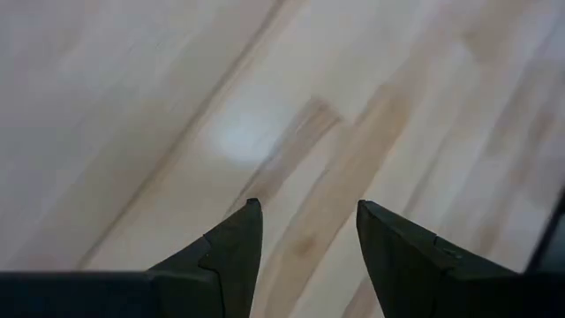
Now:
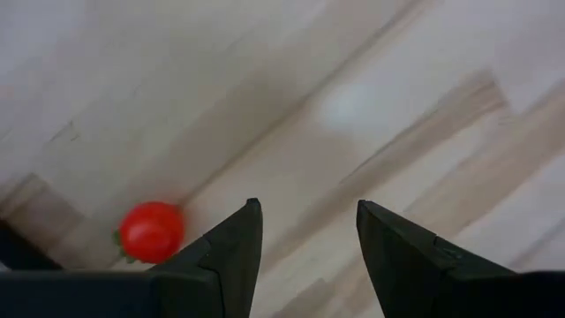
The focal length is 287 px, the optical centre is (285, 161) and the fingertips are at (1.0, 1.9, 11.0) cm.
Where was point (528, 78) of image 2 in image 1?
[349, 96]
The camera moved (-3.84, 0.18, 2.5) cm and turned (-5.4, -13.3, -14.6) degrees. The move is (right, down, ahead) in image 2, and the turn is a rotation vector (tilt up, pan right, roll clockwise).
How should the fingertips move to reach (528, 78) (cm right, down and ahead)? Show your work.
Match in image 1: (349, 96)
Lens distortion: small
With the camera's turn undone = (349, 96) rotated by (5.4, 13.3, 14.6) degrees = (447, 89)
Shift in x = 447 - 528 = -81 px
Pixels from centre = 447 - 285 = 162 px
Depth = (focal length × move right - pixels from centre × move ahead) / shift = (287 × (-3.84) - 162 × 2.5) / (-81) = (-1102.08 - 405) / (-81) = -1507.08 / (-81) = 18.6 cm
Right of the camera ≈ 16.0 cm
Down from the camera ≈ -5.5 cm
Offset = (right, down, depth) - fingertips = (16.0, -5.5, 18.6) - (1.0, 1.9, 11.0) = (15.0, -7.4, 7.6) cm
Between the fingers? no
